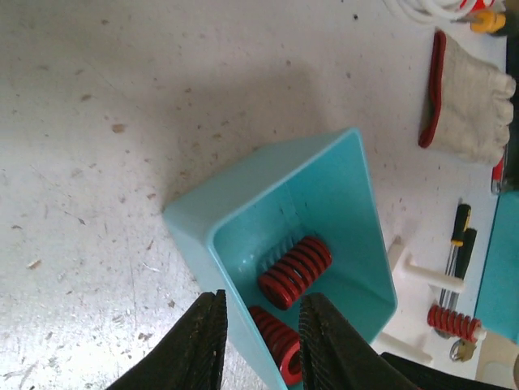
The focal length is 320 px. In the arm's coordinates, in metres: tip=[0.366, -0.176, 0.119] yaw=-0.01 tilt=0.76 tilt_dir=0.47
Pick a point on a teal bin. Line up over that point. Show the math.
Teal bin: at (296, 188)
Spot straight below the gripper: (143, 240)
Offset right in the picture ≈ 0.108 m
Offset up in the picture ≈ 0.024 m
Picture right, in the arm's axes = (cos(yaw), sin(yaw)) = (cos(-0.01), sin(-0.01)) = (1.000, -0.010)
Picture up, in the arm's axes = (-sin(yaw), cos(yaw)) = (0.010, 1.000)
Move = offset right × picture right + offset up × picture up = 0.108 × (1.000, -0.010) + 0.024 × (0.010, 1.000) = (0.108, 0.023) m
New position = tip + move = (0.366, -0.176) + (0.108, 0.023) = (0.474, -0.153) m
Distance to move = √(0.108² + 0.023²) = 0.110 m
Lined up before moving (within 0.02 m)? 0.110 ≥ 0.02, so no
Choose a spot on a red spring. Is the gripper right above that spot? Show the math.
Red spring: at (293, 274)
Spot straight below the gripper: (143, 240)
Offset right in the picture ≈ 0.091 m
Offset up in the picture ≈ -0.033 m
Picture right, in the arm's axes = (cos(yaw), sin(yaw)) = (cos(-0.01), sin(-0.01)) = (1.000, -0.010)
Picture up, in the arm's axes = (-sin(yaw), cos(yaw)) = (0.010, 1.000)
Move = offset right × picture right + offset up × picture up = 0.091 × (1.000, -0.010) + (-0.033) × (0.010, 1.000) = (0.091, -0.034) m
New position = tip + move = (0.366, -0.176) + (0.091, -0.034) = (0.457, -0.210) m
Distance to move = √(0.091² + (-0.034)²) = 0.097 m
Lined up (within 0.02 m)? 0.097 ≥ 0.02, so no
